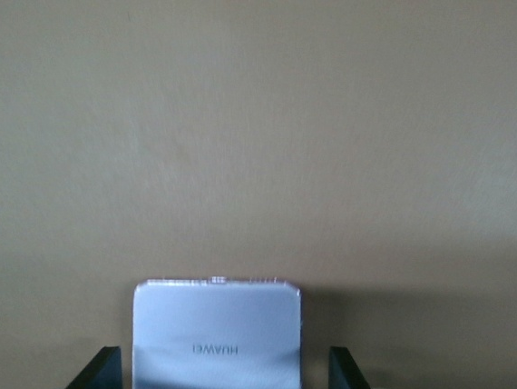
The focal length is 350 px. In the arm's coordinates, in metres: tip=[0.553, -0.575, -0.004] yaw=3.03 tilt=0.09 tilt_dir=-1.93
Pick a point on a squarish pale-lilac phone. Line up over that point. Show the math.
Squarish pale-lilac phone: pixel (217, 359)
Where the gripper would land: (225, 355)
Offset right in the image ≈ -0.002 m
Offset up in the image ≈ 0.003 m
Image right, in the arm's axes = (cos(yaw), sin(yaw)) = (cos(3.03), sin(3.03)) = (-0.994, 0.111)
Image up, in the arm's axes = (-sin(yaw), cos(yaw)) = (-0.111, -0.994)
Move = offset right * image right + offset up * image up = -0.002 * (-0.994, 0.111) + 0.003 * (-0.111, -0.994) = (0.002, -0.003) m
Target = tip + move = (0.553, -0.575) + (0.002, -0.003) = (0.555, -0.578) m
Length of the move = sqrt(0.002^2 + (-0.003)^2) = 0.004 m
Lined up already (within 0.02 m)? 0.004 < 0.02, so yes
